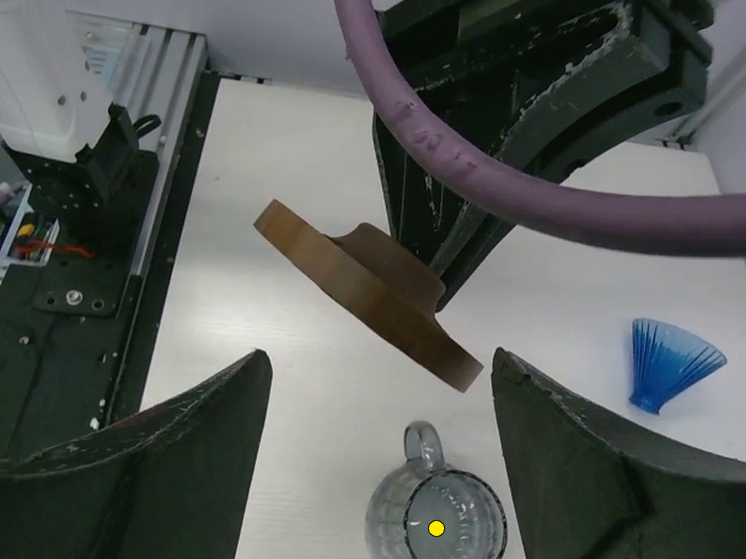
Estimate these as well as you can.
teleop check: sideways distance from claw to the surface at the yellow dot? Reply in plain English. The side offset from the fingertips to the surface at the yellow dot works out to 42 mm right.
